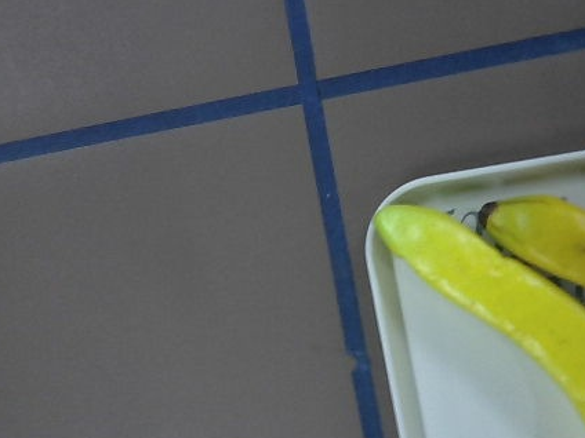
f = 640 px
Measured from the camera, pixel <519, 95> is 11.7 inches away.
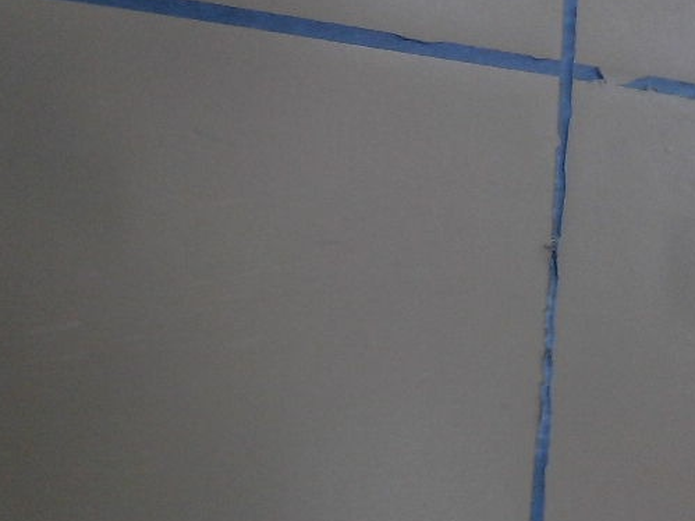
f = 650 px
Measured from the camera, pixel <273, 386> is 13.5 inches away.
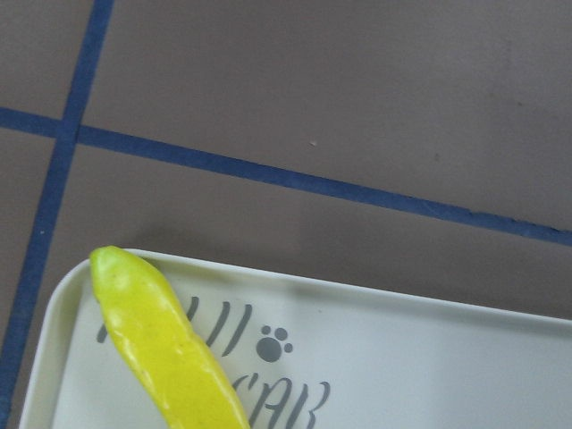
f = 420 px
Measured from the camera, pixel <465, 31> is 10.4 inches away.
